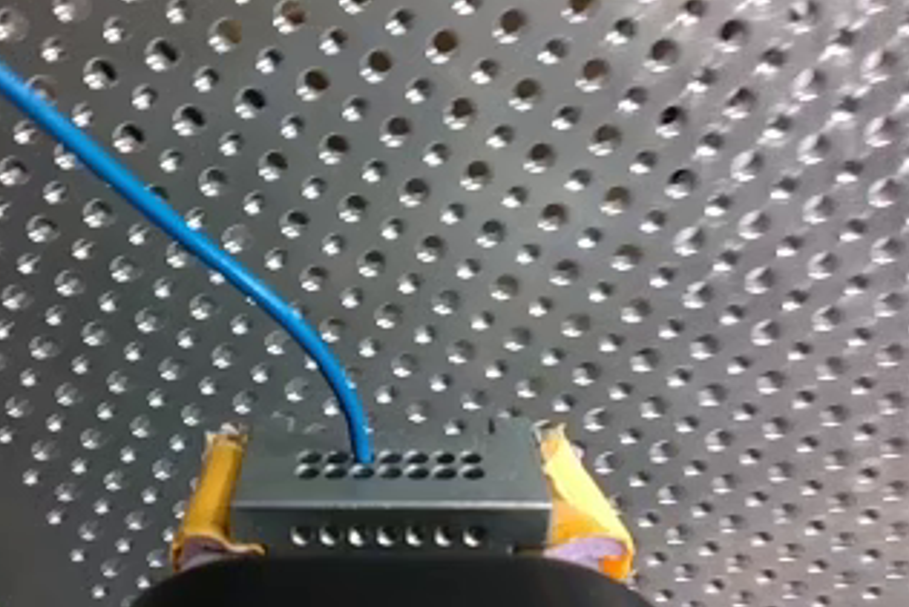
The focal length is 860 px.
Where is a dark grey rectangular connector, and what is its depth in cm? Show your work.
Location: (447, 499)
Edge pixels: (237, 486), (545, 486)
Size in the image = 545 − 237 = 308 px
Actual size ≈ 4.0 cm
Depth = focal length × actual size / size in the image = 860 × 4.0 / 308 = 11.2 cm
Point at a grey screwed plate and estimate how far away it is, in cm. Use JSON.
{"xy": [594, 191], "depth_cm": 27.4}
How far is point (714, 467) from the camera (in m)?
0.322
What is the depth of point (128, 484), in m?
0.334
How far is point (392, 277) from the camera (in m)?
0.289
